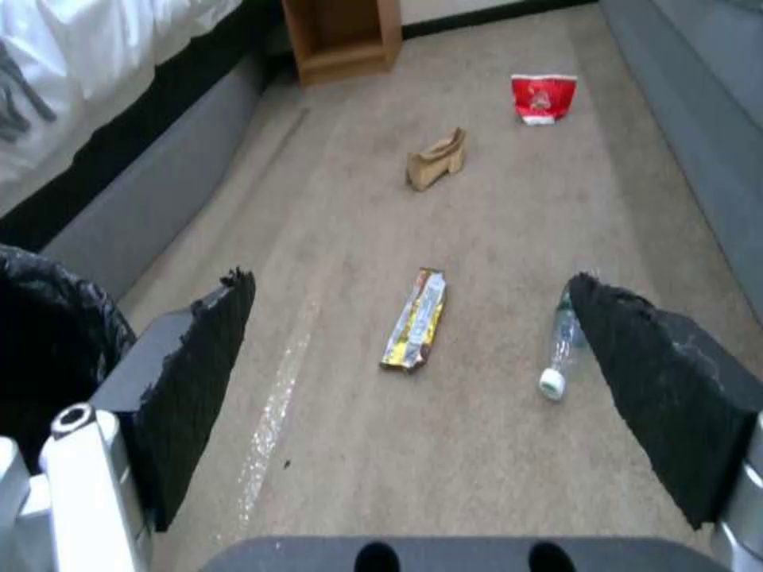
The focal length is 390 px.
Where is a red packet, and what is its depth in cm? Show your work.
Position in the image: (541, 96)
Endpoints: (514, 99), (571, 99)
Apparent size = 571 - 514 = 57 px
Real size ≈ 14.3 cm
Distance = focal length · real size / apparent size = 390 · 14.3 / 57 = 97.8 cm
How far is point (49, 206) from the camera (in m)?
0.771
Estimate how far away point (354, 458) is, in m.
0.559
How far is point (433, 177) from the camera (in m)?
0.968
